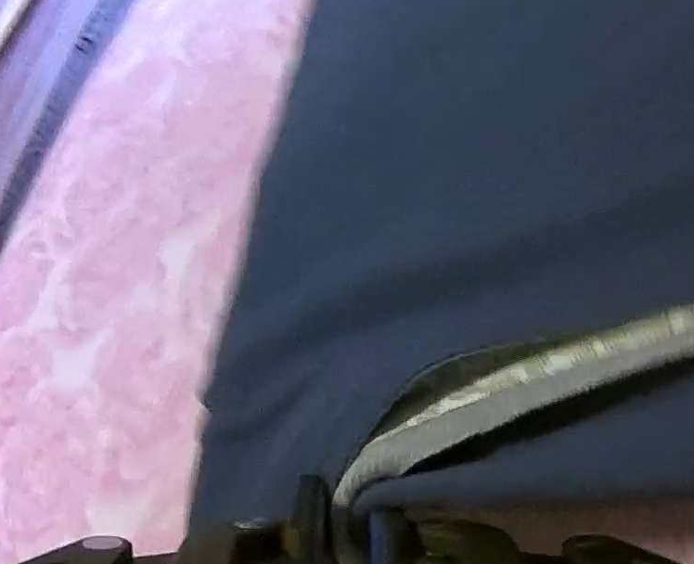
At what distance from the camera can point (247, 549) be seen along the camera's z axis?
9.9 centimetres

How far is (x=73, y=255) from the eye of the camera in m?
0.502

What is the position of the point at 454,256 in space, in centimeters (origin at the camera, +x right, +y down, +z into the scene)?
(3.0, -0.7, 19.0)

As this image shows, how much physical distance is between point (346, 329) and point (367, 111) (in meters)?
0.088

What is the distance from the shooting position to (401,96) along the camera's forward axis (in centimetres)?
24.3

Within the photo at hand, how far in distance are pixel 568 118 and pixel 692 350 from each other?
0.080 meters

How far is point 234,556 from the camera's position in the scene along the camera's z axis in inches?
3.63

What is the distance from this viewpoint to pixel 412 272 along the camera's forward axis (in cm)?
19.7

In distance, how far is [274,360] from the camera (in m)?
0.222

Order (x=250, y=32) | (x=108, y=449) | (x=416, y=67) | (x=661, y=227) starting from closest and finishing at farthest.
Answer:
(x=661, y=227) → (x=416, y=67) → (x=108, y=449) → (x=250, y=32)

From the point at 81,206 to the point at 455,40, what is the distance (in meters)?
0.406

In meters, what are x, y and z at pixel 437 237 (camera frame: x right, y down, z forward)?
(0.026, -0.013, 0.197)

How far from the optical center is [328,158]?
9.89 inches

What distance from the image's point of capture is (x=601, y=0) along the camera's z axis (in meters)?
0.192

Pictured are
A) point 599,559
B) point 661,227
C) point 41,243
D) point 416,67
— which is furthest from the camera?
point 41,243

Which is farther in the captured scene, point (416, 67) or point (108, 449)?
point (108, 449)

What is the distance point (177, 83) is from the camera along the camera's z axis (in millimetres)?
523

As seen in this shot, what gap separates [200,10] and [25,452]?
1.354 feet

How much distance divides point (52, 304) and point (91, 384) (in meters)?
0.145

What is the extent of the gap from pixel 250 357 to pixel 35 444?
241 mm

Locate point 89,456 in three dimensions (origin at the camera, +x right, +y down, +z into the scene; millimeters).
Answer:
(-133, 89, 332)

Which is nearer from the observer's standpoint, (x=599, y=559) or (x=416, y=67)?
(x=599, y=559)
